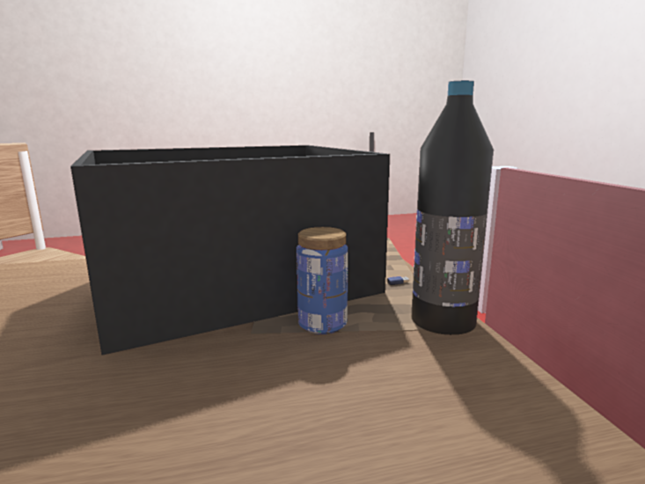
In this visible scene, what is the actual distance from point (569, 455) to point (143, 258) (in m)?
0.464

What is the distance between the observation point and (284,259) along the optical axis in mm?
562

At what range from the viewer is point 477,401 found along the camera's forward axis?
40.0cm

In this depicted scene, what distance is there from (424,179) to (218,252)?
0.272m

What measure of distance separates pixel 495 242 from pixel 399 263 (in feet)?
1.281

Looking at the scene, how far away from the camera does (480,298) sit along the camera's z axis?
2020mm

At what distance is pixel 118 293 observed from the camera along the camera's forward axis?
480mm

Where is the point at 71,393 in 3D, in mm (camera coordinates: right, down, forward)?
(-253, 153, 424)

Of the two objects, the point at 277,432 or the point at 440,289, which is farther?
the point at 440,289

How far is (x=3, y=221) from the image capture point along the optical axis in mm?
1458

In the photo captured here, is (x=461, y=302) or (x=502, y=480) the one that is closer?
(x=502, y=480)

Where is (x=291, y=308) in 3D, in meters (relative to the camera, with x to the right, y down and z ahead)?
(-0.044, 0.095, 0.586)

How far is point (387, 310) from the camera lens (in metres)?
0.595

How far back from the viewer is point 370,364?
464 mm

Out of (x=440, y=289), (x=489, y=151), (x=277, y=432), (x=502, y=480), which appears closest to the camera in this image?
(x=502, y=480)

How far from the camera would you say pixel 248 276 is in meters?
0.545

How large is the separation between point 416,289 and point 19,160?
5.106ft
